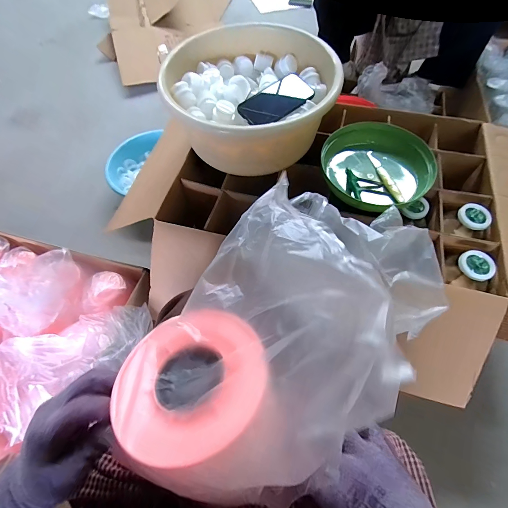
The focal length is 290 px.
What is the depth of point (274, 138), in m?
0.560
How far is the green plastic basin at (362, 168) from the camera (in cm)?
62.0
